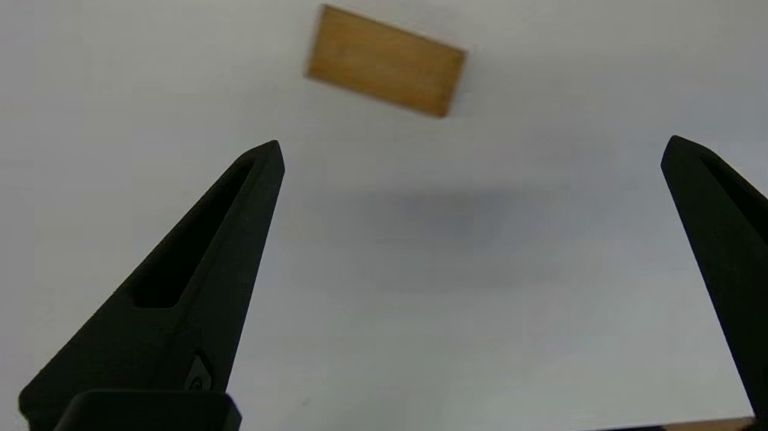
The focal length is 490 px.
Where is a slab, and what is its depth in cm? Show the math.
Position in the image: (385, 60)
Endpoints: (316, 40), (456, 84)
Apparent size = sqrt((456 - 316)^2 + (84 - 40)^2) = 147 px
Actual size ≈ 6.0 cm
Distance from the camera = focal length * actual size / apparent size = 490 * 6.0 / 147 = 20.0 cm
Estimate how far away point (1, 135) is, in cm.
20.6
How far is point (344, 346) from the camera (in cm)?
25.4
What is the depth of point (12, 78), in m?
0.202
